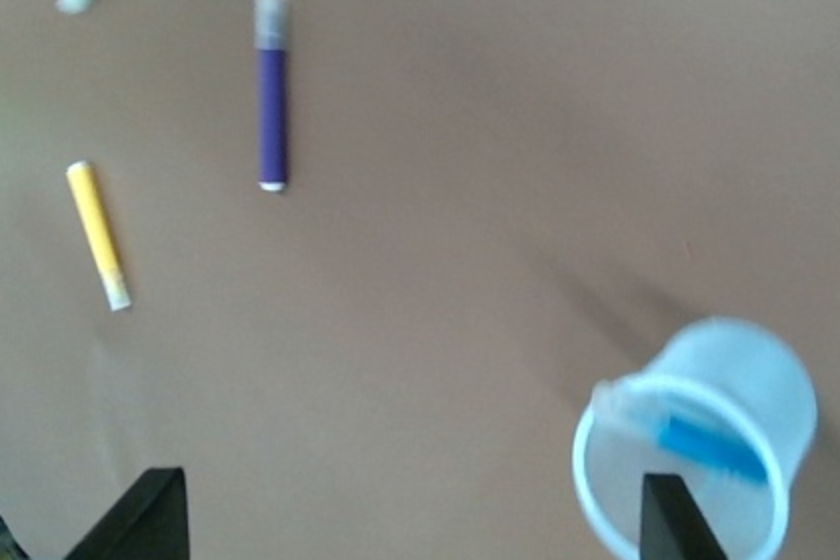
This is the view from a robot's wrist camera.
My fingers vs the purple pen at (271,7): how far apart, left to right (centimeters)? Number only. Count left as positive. +12.0
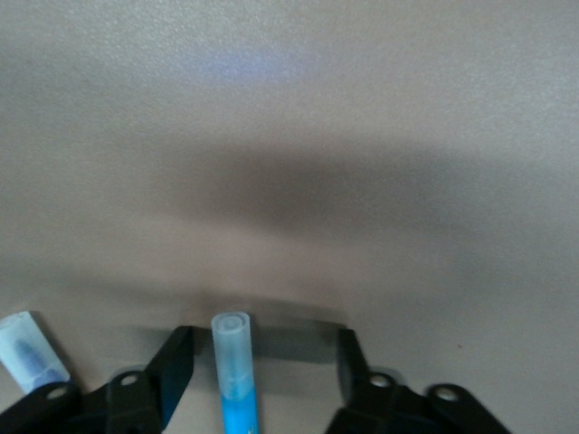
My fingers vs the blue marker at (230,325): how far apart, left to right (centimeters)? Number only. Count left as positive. +1.5
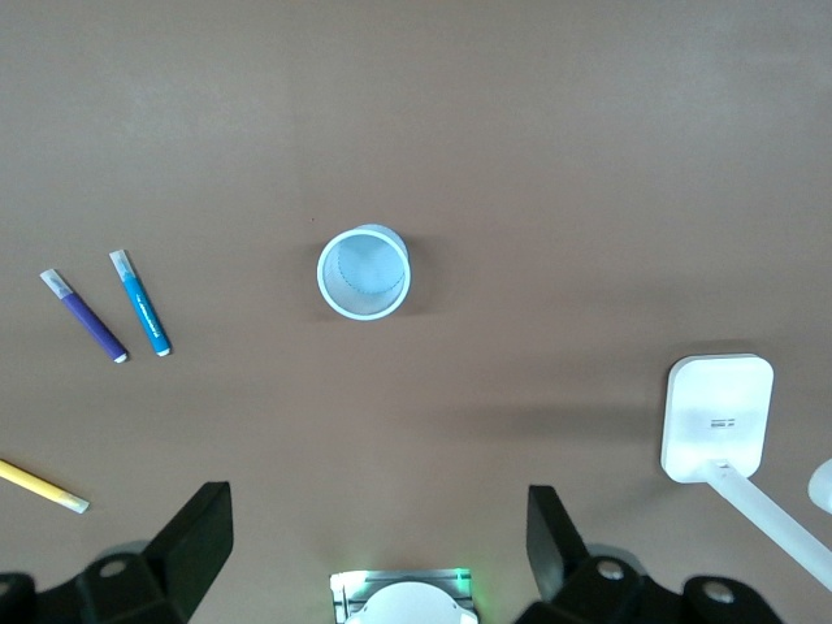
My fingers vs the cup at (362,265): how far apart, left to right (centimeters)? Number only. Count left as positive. +5.0
